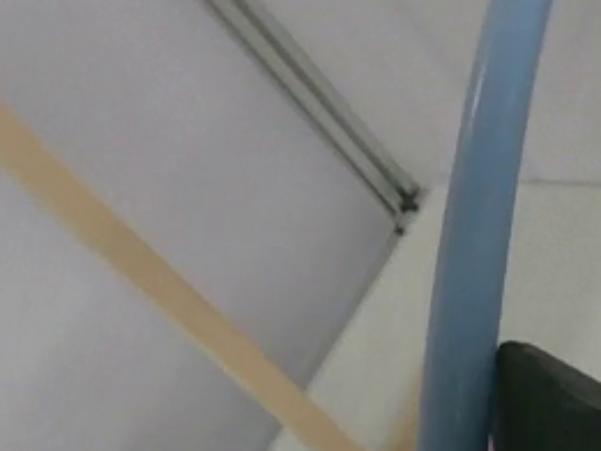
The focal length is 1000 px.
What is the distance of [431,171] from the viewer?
98.4 centimetres

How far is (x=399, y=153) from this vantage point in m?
0.99

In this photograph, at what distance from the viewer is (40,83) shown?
0.80 m

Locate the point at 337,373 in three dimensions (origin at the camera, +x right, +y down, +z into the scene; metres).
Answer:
(0.030, 0.133, 0.889)

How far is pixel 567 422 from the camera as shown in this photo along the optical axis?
0.12m

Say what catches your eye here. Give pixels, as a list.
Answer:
- blue hanger (475,272)

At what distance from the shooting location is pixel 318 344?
1.00m

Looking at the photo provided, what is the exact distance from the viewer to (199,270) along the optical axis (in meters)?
0.91

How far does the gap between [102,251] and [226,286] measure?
1.131ft

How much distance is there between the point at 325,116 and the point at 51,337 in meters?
0.34

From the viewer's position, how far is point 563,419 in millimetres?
123

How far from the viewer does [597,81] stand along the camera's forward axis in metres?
0.74

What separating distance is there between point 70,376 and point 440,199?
0.39 m

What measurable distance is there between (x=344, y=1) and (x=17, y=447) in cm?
45.9

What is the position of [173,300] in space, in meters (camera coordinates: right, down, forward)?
(-0.081, 0.047, 0.618)

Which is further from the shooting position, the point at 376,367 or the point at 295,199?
the point at 295,199
